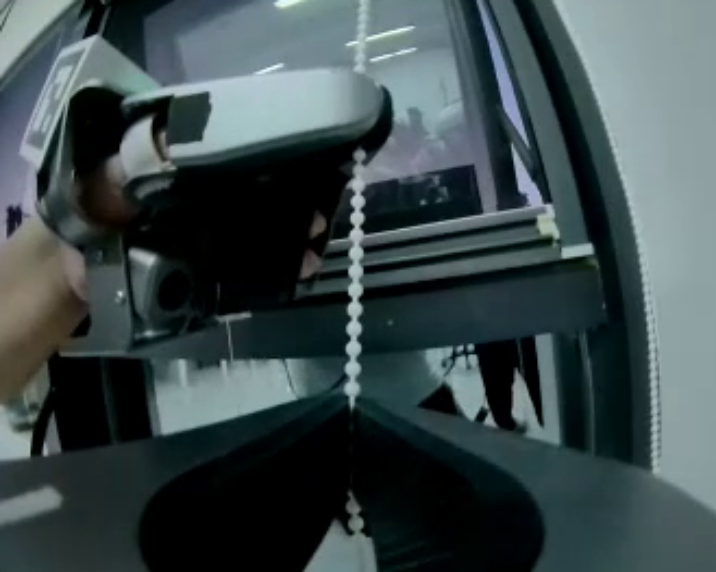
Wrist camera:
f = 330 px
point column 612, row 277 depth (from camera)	272 mm
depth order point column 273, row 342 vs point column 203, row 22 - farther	Point column 203, row 22
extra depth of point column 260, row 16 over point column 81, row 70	351 mm
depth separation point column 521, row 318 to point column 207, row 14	156 mm
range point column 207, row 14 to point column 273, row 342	627 mm
